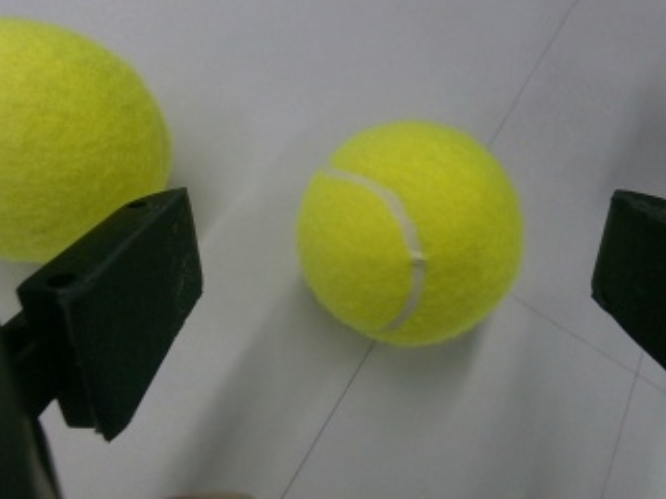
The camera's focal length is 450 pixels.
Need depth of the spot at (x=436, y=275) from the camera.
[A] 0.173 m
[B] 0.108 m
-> B
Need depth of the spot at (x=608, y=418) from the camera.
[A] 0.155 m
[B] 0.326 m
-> A
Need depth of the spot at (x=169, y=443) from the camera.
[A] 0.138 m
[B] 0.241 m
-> A
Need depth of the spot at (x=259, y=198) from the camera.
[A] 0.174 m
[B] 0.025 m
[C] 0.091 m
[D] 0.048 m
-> A
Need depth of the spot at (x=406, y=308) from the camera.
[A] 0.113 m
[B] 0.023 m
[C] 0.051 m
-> A
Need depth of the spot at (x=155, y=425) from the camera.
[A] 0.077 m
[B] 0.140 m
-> B
